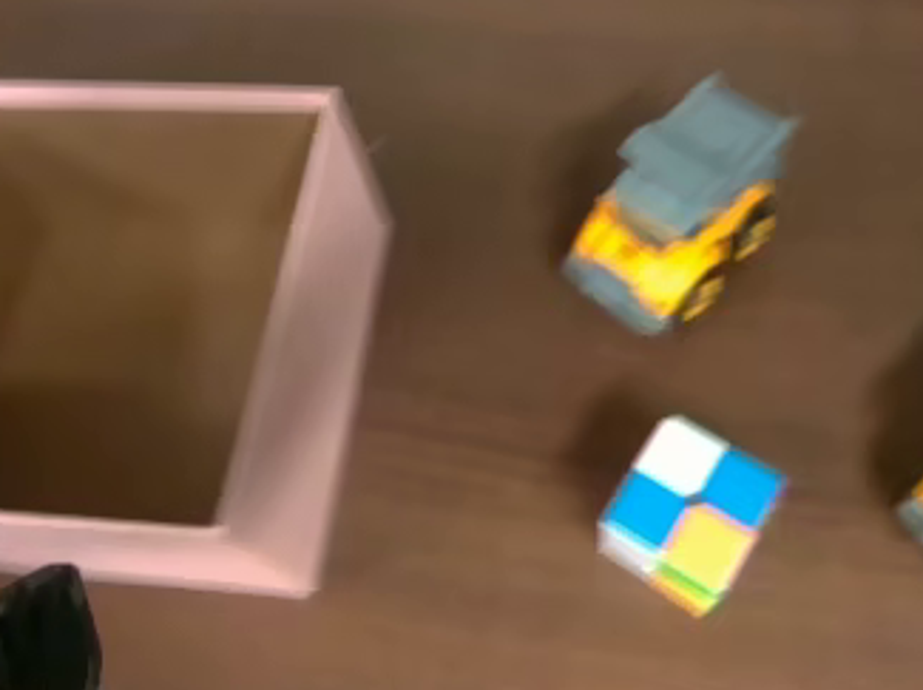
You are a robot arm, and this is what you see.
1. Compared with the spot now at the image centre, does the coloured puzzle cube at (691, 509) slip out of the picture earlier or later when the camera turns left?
earlier
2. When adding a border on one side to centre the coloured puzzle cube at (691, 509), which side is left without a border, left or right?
left
